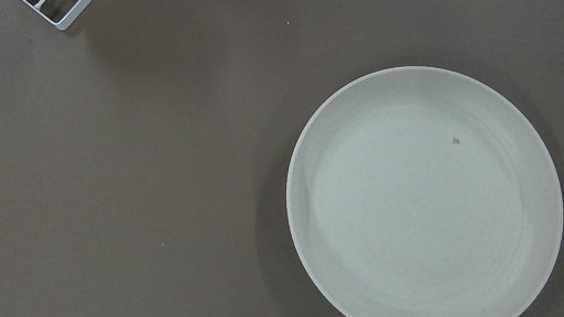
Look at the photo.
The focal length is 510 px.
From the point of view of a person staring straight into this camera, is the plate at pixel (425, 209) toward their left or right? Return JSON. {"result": "left"}
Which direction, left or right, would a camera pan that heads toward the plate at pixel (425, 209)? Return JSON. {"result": "right"}
